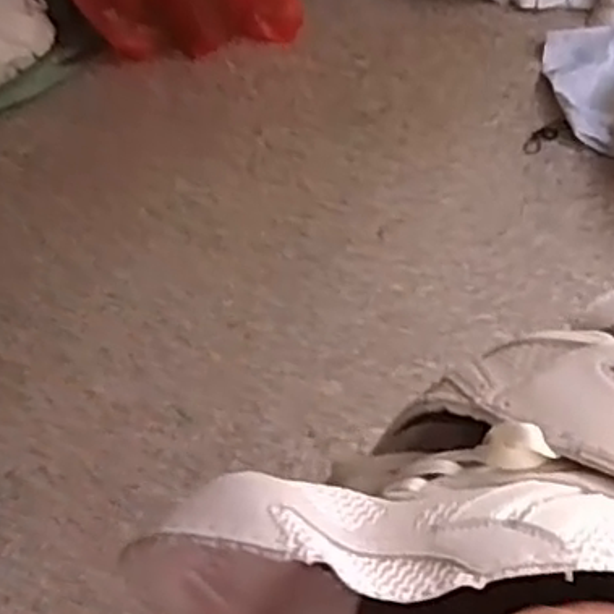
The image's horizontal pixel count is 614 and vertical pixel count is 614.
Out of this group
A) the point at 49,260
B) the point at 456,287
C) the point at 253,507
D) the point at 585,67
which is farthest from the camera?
the point at 585,67

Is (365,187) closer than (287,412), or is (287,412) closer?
(287,412)

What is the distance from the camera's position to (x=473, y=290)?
121.7 cm

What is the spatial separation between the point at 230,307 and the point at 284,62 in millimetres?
597

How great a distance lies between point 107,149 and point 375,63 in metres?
0.465

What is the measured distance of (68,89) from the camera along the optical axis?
5.493ft

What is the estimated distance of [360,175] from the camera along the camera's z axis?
4.677 feet

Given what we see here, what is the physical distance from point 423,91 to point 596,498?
1.337 meters

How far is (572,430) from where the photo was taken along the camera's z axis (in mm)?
324

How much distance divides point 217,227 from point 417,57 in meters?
0.527

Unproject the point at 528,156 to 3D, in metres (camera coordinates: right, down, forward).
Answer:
(0.327, -0.222, 1.417)

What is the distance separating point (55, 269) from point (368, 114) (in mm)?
535

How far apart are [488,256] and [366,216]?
0.193 metres

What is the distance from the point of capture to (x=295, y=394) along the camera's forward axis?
113.7cm

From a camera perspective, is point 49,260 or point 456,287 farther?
point 49,260

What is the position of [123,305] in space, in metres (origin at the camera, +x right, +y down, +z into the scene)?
(-0.229, -0.002, 1.266)

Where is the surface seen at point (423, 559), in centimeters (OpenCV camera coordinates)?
(3.4, 7.4, 28.1)

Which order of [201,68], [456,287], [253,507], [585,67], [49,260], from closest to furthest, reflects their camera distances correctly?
1. [253,507]
2. [456,287]
3. [49,260]
4. [585,67]
5. [201,68]

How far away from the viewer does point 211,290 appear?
4.194 feet

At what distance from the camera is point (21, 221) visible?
4.795 feet

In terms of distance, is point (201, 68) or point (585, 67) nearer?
point (585, 67)

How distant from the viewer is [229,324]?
1.228 meters

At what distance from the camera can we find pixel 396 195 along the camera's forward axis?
1.385 m
